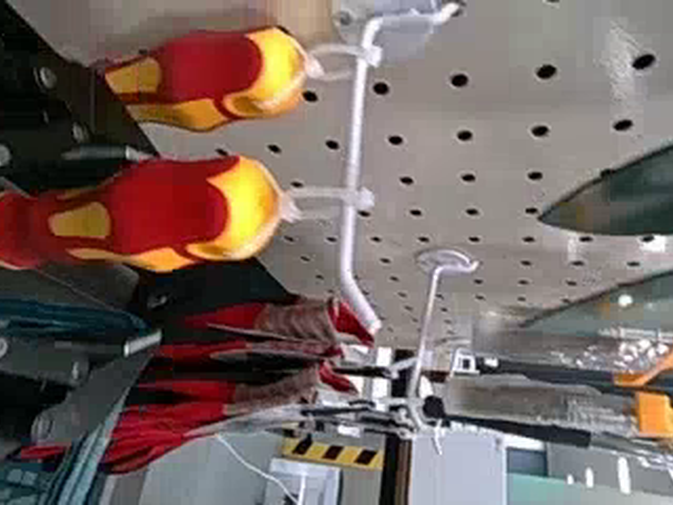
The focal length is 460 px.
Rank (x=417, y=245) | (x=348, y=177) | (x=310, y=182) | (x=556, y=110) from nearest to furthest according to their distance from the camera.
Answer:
(x=348, y=177), (x=556, y=110), (x=310, y=182), (x=417, y=245)

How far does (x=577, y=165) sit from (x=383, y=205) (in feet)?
0.310

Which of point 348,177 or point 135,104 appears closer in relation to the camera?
point 348,177

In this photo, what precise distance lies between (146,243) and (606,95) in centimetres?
16.0

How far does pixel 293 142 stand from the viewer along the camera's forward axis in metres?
0.210

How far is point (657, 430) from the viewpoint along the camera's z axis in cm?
19.6

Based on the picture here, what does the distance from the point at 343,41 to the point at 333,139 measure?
2.11 inches

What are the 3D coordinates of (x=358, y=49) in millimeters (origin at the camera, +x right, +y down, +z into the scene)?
(7, -60, 134)

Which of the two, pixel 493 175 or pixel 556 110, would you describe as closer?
pixel 556 110

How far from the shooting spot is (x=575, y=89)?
157 millimetres

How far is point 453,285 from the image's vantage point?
12.62 inches

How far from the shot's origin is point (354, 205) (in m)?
0.116

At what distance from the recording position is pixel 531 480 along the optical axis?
1.720 m

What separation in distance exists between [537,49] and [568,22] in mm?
12

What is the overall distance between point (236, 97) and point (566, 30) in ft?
0.344

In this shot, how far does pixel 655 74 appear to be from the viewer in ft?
0.480

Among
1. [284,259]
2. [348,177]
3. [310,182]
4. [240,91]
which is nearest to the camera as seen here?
[348,177]

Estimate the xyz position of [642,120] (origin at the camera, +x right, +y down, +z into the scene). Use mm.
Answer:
(114, -49, 164)

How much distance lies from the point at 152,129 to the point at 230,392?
150 millimetres

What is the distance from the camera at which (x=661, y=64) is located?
14.3cm

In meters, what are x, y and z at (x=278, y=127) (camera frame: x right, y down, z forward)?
(-0.026, -0.055, 0.202)

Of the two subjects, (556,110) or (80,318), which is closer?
(556,110)

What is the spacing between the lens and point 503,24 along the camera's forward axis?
140 mm
